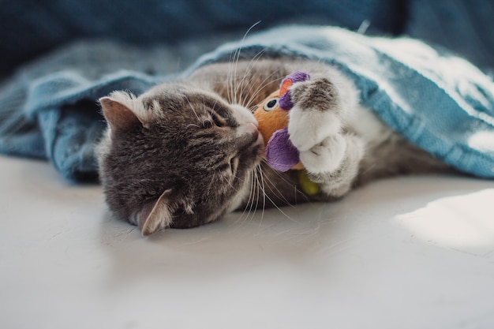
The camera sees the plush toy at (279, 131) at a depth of 42.8 cm.
